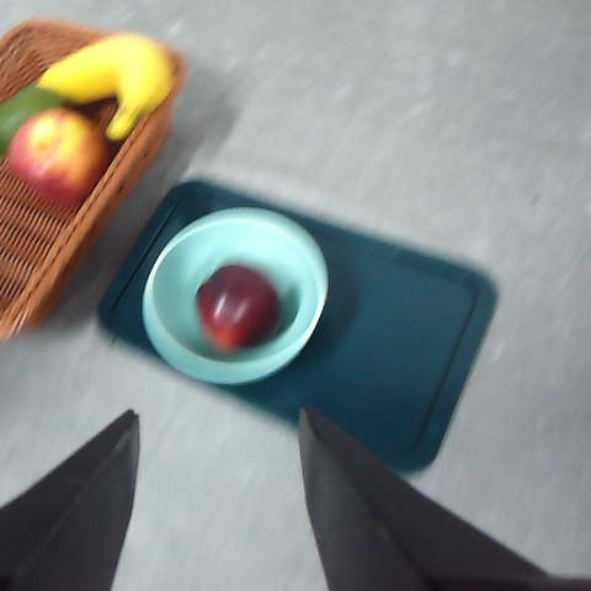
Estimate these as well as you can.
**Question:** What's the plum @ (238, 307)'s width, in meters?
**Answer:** 0.055 m

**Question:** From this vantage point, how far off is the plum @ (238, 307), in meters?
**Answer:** 0.361 m

